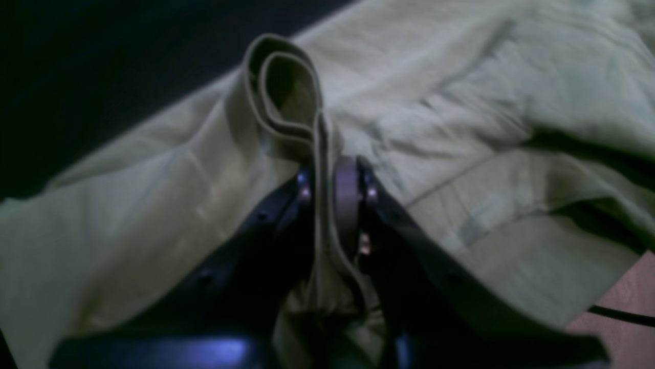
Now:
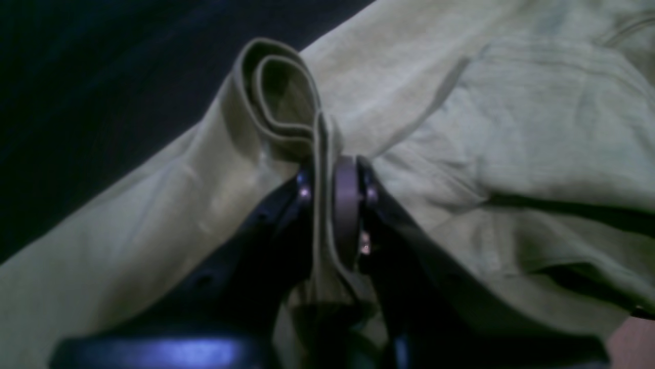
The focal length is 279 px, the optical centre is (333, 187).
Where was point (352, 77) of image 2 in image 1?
[410, 28]
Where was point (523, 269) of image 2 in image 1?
[551, 206]
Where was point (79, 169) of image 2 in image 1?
[152, 85]
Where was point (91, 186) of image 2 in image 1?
[164, 101]
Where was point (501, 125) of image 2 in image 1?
[545, 76]
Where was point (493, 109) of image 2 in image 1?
[538, 63]
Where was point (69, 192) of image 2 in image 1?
[142, 105]
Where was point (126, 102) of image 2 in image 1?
[200, 29]
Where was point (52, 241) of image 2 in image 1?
[124, 147]
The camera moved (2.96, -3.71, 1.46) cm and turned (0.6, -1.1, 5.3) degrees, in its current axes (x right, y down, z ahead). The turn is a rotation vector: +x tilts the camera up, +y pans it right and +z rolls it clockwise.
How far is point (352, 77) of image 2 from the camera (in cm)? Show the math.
In image 1: (410, 28)
Lens distortion: small
Corrected for the turn = (410, 28) rotated by (-0.6, 1.1, -5.3) degrees = (400, 24)
Disparity in y = 24 - 77 = -53 px
Pixels from centre = 24 - 187 = -163 px
Depth = (focal length × move down - pixels from centre × move ahead) / disparity = (279 × (-3.71) - (-163) × 1.46) / (-53) = (-1035.09 - (-237.98)) / (-53) = -797.11 / (-53) = 15.0 cm
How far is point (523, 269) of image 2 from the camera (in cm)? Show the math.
In image 1: (551, 206)
Lens distortion: small
Corrected for the turn = (551, 206) rotated by (-0.6, 1.1, -5.3) degrees = (561, 188)
Disparity in y = 188 - 269 = -81 px
Pixels from centre = 188 - 187 = 1 px
Depth = (focal length × move down - pixels from centre × move ahead) / disparity = (279 × (-3.71) - 1 × 1.46) / (-81) = (-1035.09 - 1.46) / (-81) = -1036.55 / (-81) = 12.8 cm
